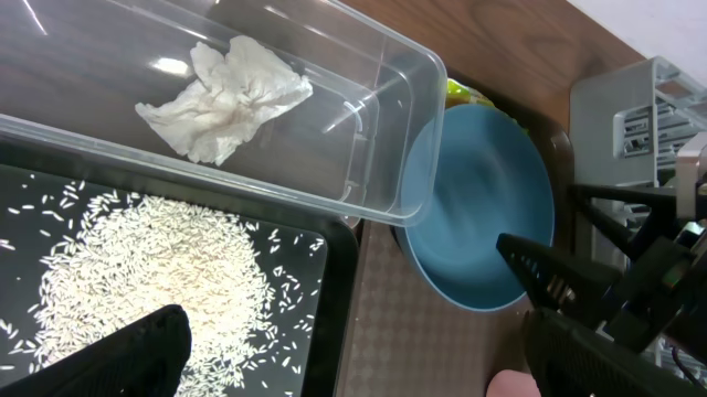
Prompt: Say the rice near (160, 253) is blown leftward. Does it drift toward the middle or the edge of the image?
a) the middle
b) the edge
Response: b) the edge

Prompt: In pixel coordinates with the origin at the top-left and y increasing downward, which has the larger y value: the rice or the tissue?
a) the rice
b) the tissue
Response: a) the rice

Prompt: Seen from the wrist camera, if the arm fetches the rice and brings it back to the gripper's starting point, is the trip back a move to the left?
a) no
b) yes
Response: a) no

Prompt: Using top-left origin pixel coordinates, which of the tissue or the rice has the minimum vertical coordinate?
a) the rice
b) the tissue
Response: b) the tissue

